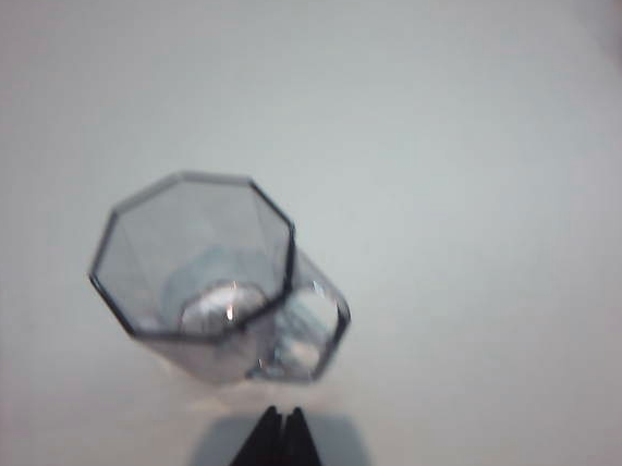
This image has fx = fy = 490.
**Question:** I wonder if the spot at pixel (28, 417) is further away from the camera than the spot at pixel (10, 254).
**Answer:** No.

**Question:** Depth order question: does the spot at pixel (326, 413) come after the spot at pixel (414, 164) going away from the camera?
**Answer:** No.

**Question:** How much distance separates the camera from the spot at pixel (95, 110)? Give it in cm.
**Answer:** 36.9 cm.

